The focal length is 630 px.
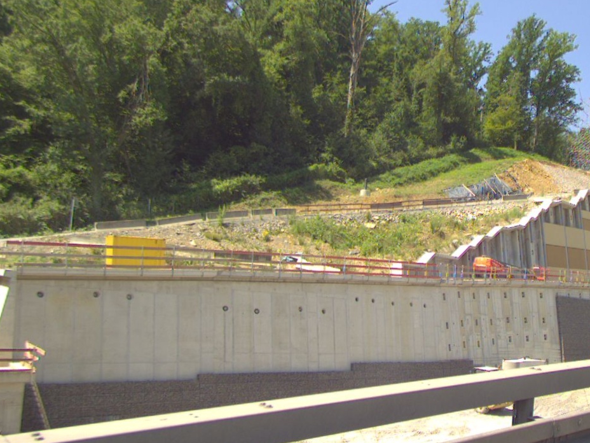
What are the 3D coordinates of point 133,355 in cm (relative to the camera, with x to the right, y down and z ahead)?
(-804, 651, 3266)

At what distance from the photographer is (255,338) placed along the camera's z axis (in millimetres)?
36961

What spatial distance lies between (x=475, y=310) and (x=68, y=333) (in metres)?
32.6

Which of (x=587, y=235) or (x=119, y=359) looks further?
(x=587, y=235)

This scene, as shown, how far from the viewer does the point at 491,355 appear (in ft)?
169

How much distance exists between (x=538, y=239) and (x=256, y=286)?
133ft

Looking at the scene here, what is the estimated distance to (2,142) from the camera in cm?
7013

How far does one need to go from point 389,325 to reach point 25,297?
23.1 metres

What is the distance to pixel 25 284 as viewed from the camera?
101 ft

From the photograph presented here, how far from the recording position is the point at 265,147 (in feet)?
253

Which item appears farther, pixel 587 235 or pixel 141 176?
pixel 587 235

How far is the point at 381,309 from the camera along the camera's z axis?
43.3 metres

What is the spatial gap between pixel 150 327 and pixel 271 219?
84.8 feet

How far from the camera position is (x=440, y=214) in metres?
61.4

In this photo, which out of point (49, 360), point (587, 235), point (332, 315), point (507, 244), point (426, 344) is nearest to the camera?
point (49, 360)

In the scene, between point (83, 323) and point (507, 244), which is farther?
point (507, 244)

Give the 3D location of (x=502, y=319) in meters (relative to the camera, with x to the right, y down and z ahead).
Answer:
(18.51, 8.32, 53.96)

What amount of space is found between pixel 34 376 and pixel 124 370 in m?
5.91

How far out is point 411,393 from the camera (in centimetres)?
4250

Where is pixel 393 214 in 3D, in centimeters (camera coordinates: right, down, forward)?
(1023, -73, 6418)

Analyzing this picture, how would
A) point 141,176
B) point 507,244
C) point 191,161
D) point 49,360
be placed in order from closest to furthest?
point 49,360
point 507,244
point 141,176
point 191,161

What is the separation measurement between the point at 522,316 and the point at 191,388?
112ft

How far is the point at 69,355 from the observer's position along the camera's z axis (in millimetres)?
31002
